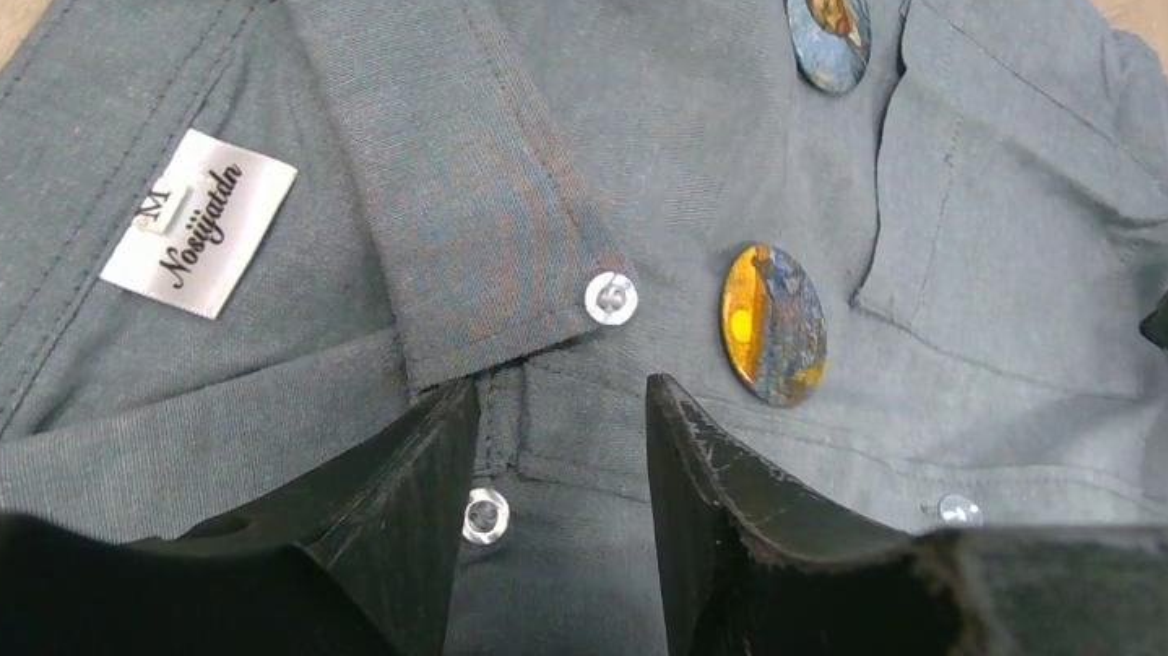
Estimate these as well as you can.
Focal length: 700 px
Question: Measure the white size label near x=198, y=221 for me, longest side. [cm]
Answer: 3.3 centimetres

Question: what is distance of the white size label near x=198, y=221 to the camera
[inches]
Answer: 5.1 inches

